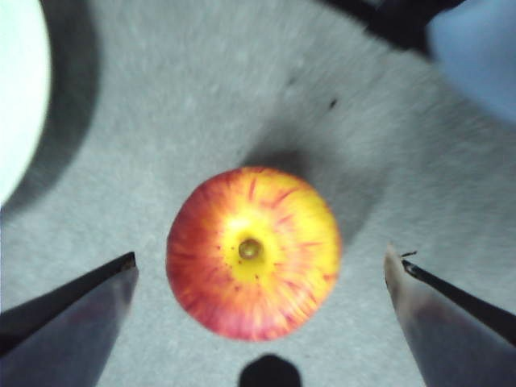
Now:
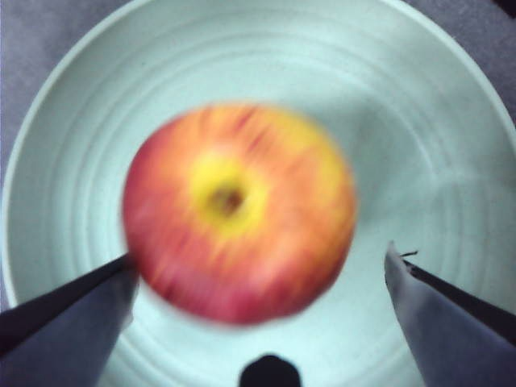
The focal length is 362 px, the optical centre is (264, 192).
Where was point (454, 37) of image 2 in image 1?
out of view
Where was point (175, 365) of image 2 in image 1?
out of view
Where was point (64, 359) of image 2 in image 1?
on the gripper
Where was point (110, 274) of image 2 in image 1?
on the gripper
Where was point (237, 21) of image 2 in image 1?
out of view
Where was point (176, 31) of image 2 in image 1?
out of view
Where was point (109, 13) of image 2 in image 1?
out of view
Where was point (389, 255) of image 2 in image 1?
on the gripper
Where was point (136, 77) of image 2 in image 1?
out of view
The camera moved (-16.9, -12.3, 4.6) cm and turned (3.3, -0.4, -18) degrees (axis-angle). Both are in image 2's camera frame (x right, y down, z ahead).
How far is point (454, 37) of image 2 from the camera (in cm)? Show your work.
Match in image 1: out of view, so can't triangulate
Estimated depth ≈ 15.2 cm
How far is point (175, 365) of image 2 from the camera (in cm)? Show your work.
Match in image 1: out of view, so can't triangulate
Estimated depth ≈ 15.2 cm
